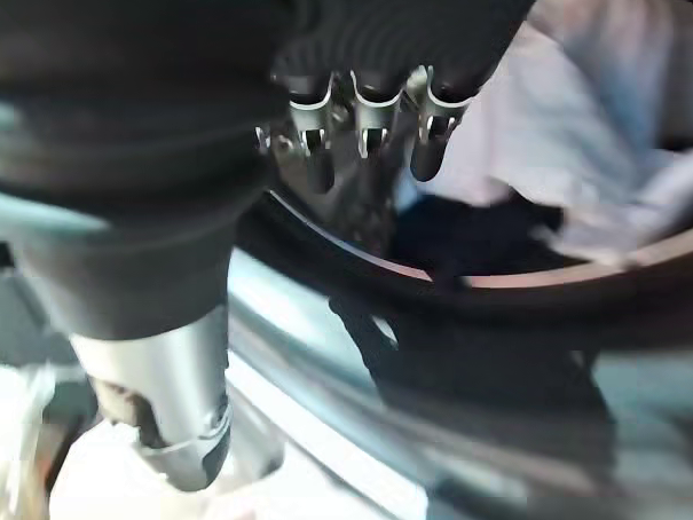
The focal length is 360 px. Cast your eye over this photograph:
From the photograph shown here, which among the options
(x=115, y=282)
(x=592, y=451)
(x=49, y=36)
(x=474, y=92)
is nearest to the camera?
(x=49, y=36)

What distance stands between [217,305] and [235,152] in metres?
0.032

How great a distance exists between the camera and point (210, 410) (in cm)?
8.7

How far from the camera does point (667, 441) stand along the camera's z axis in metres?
0.138

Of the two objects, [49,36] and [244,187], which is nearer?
[49,36]

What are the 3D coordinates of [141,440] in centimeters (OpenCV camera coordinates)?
(-4.9, 4.4, 8.3)

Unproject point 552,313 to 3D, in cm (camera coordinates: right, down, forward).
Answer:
(8.9, 2.3, 16.2)

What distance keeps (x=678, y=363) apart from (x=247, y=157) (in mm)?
174

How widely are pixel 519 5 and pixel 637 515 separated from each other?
0.578ft

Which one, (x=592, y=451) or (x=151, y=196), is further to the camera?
(x=592, y=451)

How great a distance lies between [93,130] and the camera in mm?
44

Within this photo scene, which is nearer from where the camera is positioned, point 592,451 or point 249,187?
point 249,187

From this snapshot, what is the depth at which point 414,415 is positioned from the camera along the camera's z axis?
171 millimetres

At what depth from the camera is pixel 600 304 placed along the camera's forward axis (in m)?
0.157

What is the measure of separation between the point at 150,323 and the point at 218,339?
1.7 cm

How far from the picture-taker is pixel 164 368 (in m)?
0.074

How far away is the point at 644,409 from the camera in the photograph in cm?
14.3

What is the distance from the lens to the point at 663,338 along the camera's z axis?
0.483ft

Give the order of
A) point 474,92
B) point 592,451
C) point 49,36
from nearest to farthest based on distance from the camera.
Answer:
point 49,36
point 474,92
point 592,451

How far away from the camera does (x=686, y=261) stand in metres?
0.155

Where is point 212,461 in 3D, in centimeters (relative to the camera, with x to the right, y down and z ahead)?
(-3.7, 5.5, 9.5)

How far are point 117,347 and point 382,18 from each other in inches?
3.02

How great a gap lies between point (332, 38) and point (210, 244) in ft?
0.138
